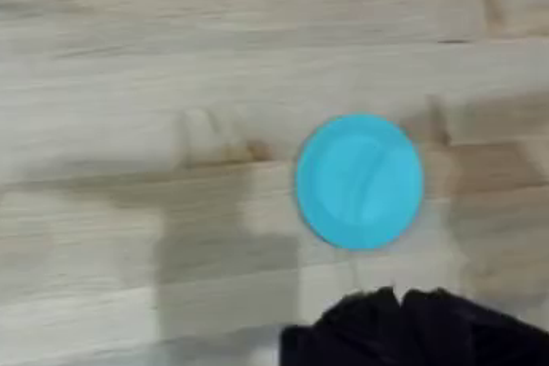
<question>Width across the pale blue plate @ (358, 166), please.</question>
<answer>11.3 centimeters.</answer>
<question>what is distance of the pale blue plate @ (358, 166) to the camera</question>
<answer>49.8 centimeters.</answer>
